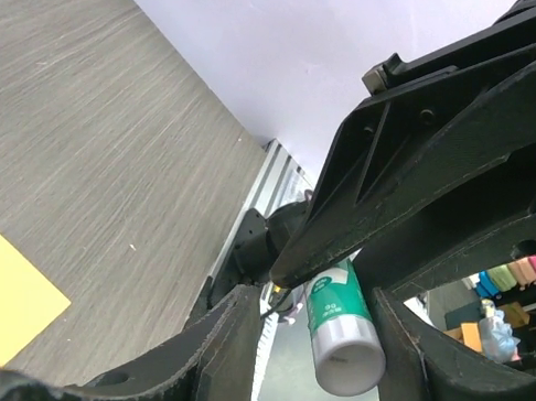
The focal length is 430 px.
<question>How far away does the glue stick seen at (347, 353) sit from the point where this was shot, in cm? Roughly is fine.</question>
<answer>11 centimeters</answer>
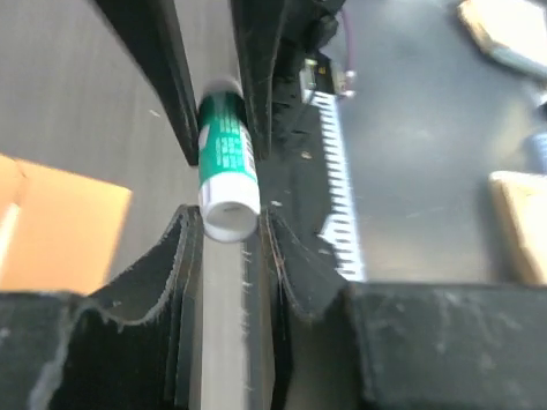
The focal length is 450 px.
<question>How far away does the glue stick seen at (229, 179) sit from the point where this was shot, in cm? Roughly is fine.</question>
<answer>14 centimeters</answer>
